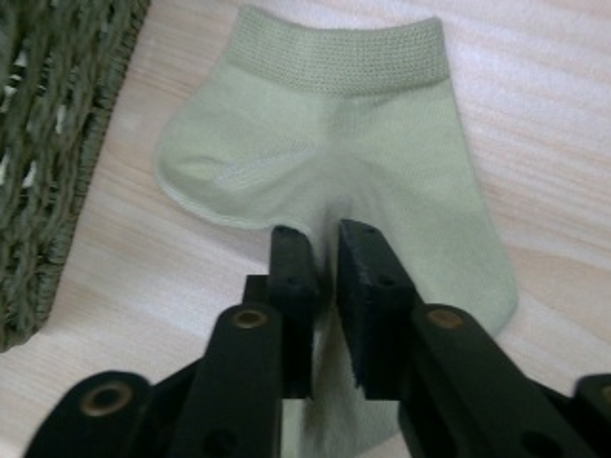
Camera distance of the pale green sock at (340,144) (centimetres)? The camera is 11.7 cm from the pale green sock at (340,144).
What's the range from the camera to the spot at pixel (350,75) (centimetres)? 12.9 cm or so.
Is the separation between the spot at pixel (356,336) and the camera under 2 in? No.
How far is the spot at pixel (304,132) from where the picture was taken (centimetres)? Estimated at 11.9 cm.
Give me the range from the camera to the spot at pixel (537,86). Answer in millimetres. Estimated at 128 mm.
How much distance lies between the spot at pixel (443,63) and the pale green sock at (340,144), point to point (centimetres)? Best guess: 4.3 cm.
